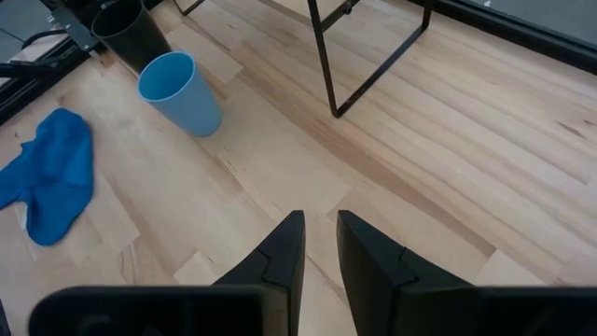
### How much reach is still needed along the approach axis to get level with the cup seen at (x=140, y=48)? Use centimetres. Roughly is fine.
35cm forward.

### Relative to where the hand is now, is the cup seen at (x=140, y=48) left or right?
Pretty sure it's left.

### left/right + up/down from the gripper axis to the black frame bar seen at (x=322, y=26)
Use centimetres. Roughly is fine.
The alignment correction needed for the black frame bar seen at (x=322, y=26) in the gripper's own frame is 1cm right and 8cm up.

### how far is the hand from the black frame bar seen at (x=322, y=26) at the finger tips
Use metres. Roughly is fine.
The fingertips are 0.24m from the black frame bar seen at (x=322, y=26).

